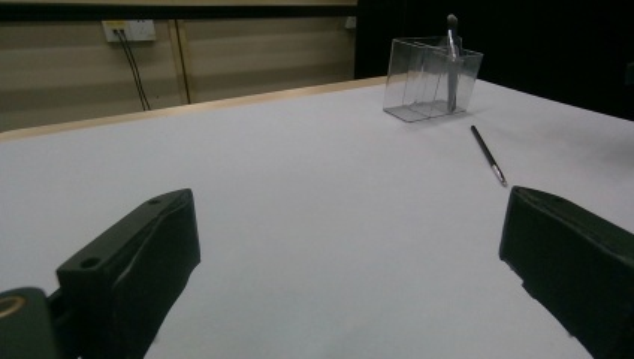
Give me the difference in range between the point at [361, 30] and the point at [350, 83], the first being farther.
around 73.5 cm
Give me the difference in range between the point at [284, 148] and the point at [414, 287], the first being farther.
around 15.4 cm
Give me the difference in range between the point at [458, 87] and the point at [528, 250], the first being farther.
around 38.1 cm
